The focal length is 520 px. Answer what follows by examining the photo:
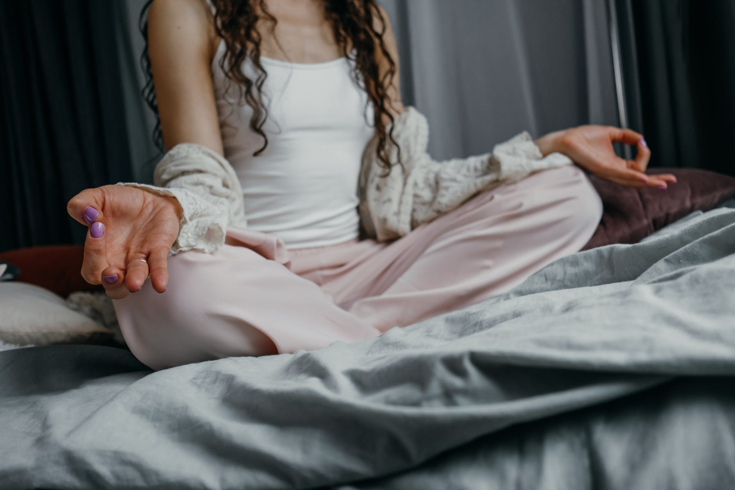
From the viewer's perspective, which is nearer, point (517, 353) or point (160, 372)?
point (517, 353)

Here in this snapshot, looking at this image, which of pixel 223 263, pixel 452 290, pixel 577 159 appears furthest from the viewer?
pixel 577 159

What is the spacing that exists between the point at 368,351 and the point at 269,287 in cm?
21

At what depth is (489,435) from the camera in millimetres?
395

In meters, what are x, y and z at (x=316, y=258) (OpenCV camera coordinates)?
(-0.11, 0.03, 1.10)

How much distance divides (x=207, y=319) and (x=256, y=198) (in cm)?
54

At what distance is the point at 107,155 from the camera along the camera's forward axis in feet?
6.90

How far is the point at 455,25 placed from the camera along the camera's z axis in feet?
6.90

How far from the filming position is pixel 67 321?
807 millimetres

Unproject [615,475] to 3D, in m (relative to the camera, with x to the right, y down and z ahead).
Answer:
(0.16, 0.15, 0.34)

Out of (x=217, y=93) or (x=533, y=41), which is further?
(x=533, y=41)

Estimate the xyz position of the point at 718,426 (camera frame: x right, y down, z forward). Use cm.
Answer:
(23, 12, 34)

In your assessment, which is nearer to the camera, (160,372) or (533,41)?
(160,372)

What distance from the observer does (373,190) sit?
4.05ft

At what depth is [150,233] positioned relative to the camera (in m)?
0.65

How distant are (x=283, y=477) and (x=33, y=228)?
2095 mm

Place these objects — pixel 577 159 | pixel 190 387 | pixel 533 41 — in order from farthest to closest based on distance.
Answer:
pixel 533 41
pixel 577 159
pixel 190 387

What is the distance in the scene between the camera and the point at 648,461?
34cm

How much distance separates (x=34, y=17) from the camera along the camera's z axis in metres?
2.00

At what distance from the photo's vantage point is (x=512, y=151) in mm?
1163

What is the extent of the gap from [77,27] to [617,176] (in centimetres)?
206

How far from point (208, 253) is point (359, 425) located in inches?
16.0

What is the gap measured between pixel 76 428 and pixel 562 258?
605mm
